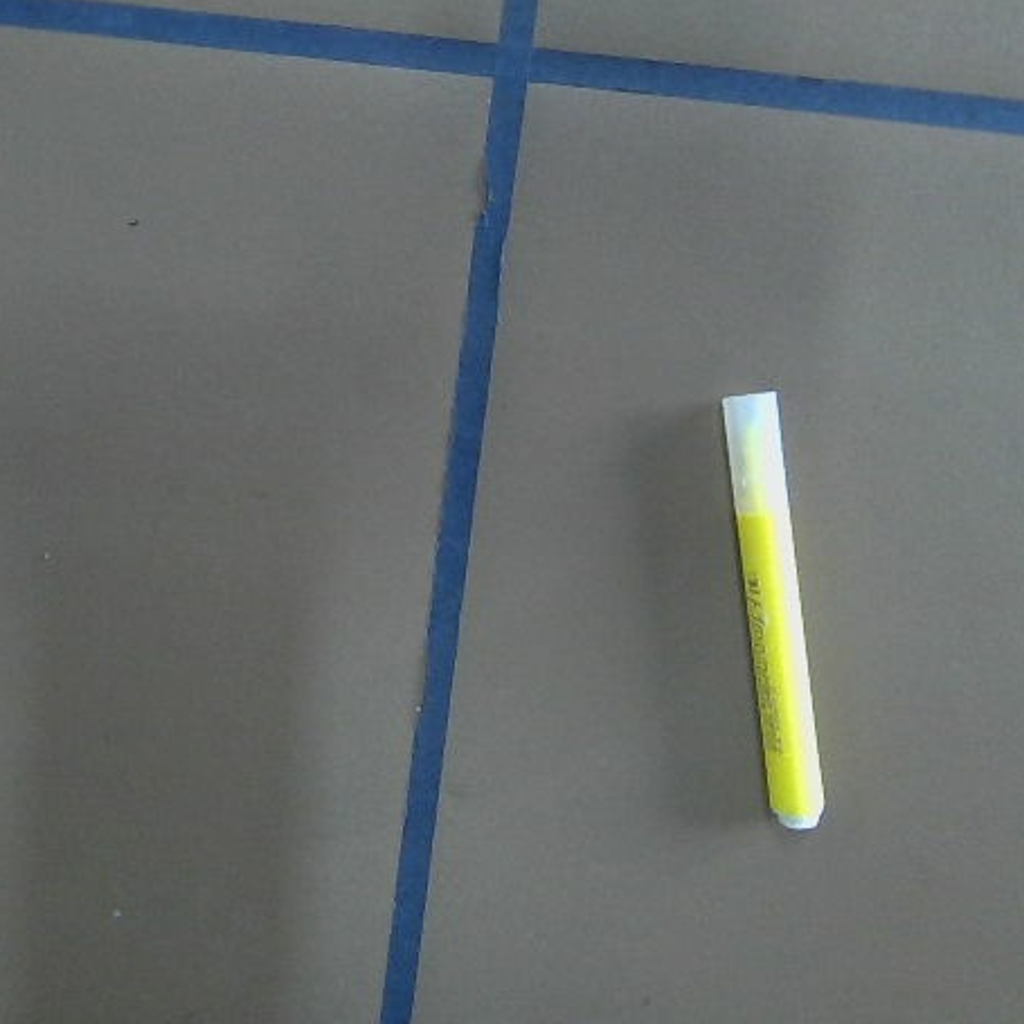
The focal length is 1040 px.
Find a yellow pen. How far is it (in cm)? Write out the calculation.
Location: (750, 417)
Endpoints: (748, 394), (799, 830)
Size in pixels = sqrt((799 - 748)^2 + (830 - 394)^2) = 439 px
Actual size ≈ 13.5 cm
Distance = focal length * actual size / size in pixels = 1040 * 13.5 / 439 = 32.0 cm
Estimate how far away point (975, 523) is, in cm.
31.9
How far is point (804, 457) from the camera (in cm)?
31.9
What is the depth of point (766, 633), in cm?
31.6
